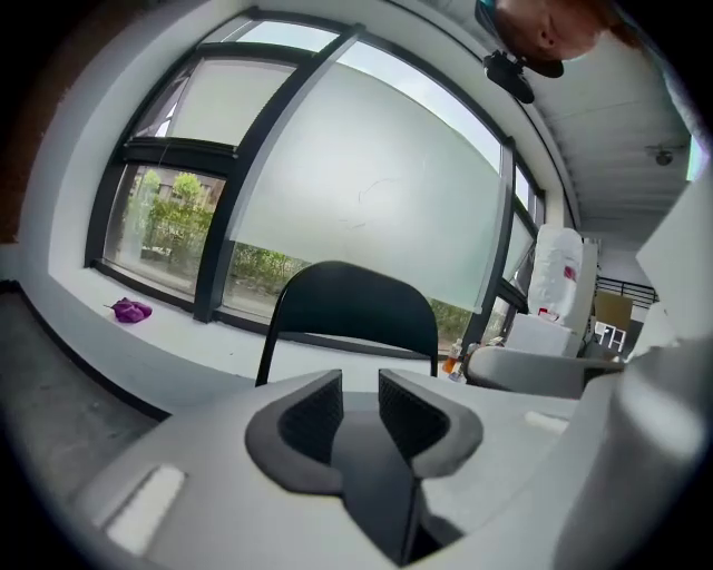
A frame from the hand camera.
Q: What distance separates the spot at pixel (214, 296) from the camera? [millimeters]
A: 544
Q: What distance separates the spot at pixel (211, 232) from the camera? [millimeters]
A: 483
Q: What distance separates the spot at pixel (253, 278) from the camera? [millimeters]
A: 666
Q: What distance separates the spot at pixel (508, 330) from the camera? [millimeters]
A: 1280
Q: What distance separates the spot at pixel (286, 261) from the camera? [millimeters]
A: 692
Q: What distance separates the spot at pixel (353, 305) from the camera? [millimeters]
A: 362
